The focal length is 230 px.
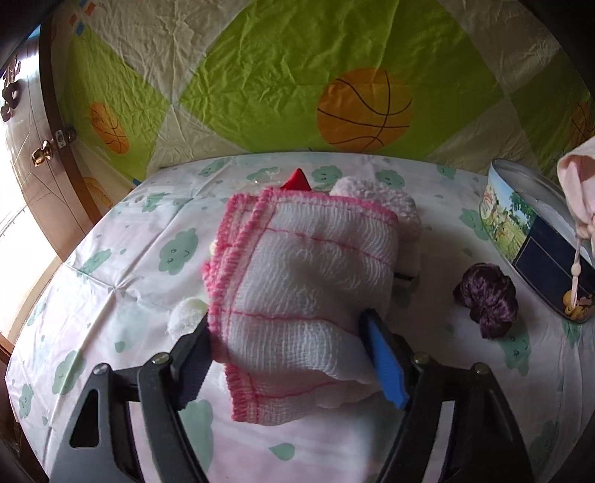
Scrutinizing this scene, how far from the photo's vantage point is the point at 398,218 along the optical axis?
12.9 centimetres

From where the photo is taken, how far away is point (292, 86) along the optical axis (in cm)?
26.2

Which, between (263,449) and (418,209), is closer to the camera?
(263,449)

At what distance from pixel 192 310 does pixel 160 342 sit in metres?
0.052

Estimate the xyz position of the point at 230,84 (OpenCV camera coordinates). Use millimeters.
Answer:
(-93, -261, 268)

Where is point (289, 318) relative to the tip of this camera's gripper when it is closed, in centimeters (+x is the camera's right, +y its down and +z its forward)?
(0.0, -0.9, -4.1)

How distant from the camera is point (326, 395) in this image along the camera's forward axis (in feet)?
0.307

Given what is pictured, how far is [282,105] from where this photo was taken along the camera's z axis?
0.288 meters

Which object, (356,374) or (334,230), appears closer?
(356,374)

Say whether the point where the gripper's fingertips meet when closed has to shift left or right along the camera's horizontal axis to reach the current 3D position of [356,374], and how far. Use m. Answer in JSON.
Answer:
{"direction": "right", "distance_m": 0.028}

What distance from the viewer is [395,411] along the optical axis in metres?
0.099

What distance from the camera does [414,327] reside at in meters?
0.137

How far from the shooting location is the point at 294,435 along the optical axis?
9.7cm

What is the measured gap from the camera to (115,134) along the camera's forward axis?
366mm

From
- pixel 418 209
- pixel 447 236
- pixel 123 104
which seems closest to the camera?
pixel 447 236

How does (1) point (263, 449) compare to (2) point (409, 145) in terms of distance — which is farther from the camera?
(2) point (409, 145)

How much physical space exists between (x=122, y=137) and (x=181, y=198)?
0.999ft

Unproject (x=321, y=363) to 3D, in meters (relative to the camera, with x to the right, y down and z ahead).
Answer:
(0.012, 0.043, 0.081)

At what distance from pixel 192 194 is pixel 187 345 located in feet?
0.943

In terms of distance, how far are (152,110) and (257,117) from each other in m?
0.221

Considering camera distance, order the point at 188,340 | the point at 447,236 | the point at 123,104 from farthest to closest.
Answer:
the point at 123,104
the point at 447,236
the point at 188,340

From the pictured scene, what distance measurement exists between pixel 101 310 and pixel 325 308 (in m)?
0.223

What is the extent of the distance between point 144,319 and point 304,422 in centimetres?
15.1

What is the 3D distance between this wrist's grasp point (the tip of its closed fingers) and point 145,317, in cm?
13.1

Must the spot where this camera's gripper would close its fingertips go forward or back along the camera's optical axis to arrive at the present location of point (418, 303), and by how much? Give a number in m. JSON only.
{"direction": "forward", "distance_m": 0.019}

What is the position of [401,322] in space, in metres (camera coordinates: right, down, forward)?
(0.077, 0.048, 0.141)

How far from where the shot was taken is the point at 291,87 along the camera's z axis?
26.4 cm
